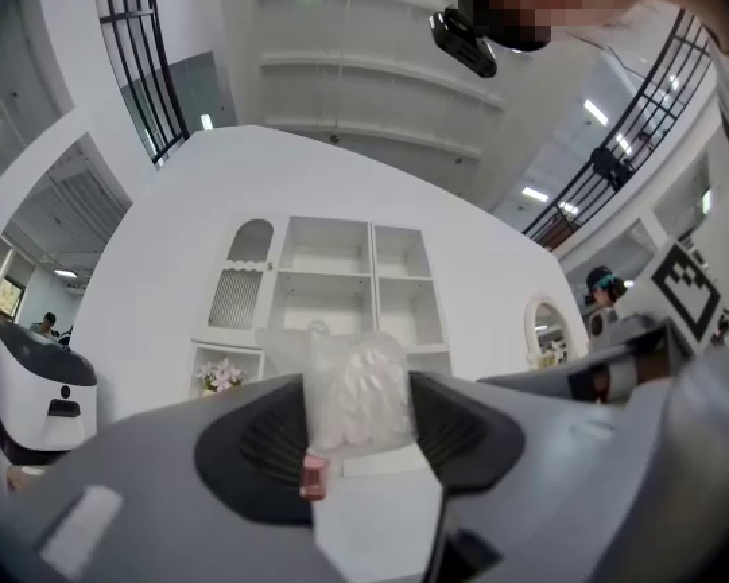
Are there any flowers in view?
Yes, there are some pale pink and white flowers on the left side of the shelving.
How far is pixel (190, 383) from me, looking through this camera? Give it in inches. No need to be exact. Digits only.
22
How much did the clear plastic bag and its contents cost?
I can't tell what they cost from the photo.
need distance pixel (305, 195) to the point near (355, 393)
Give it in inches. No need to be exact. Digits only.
60
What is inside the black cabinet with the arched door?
The cabinet with the arched door is white, not black, and I can't make out anything inside it.
